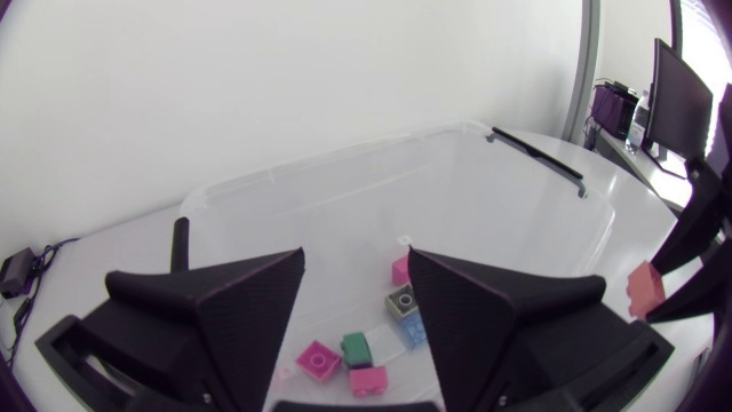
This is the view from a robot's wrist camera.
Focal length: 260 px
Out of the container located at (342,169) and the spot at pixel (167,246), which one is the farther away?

I think the container located at (342,169).

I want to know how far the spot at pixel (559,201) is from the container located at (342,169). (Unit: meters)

Roughly 0.455 m.

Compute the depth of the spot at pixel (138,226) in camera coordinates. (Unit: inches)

The camera is 15.0 in from the spot at pixel (138,226).

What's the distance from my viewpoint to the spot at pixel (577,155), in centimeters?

Looks like 56.9 cm.

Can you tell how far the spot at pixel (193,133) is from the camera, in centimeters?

40.2 cm from the camera.

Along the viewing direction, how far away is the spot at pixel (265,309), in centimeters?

Around 6.7 cm.

